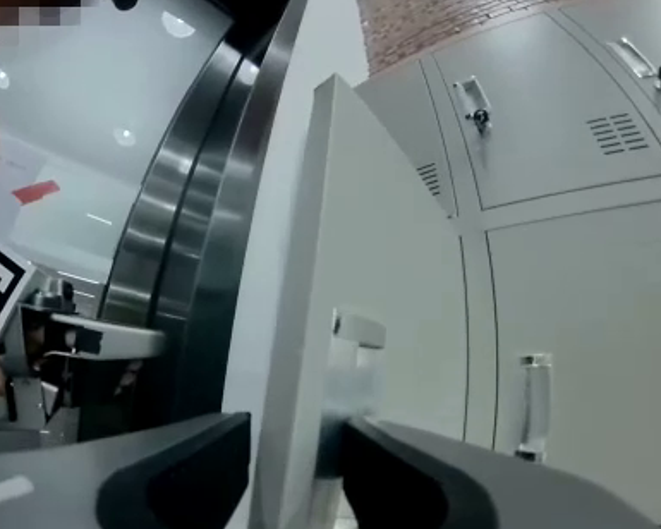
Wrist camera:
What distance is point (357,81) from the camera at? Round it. 110 cm
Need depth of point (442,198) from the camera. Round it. 35 cm
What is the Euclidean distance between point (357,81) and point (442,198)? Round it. 107 cm
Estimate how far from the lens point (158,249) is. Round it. 49 cm
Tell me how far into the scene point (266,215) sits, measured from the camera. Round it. 48 cm
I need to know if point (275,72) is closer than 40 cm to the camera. No
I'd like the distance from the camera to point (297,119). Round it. 64 cm
